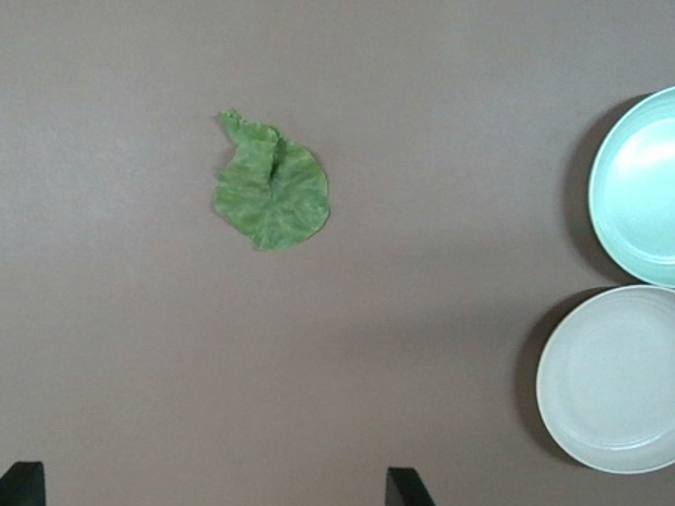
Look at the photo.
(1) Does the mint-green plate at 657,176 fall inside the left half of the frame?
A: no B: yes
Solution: A: no
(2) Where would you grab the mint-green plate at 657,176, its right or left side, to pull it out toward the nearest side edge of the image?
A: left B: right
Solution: B: right
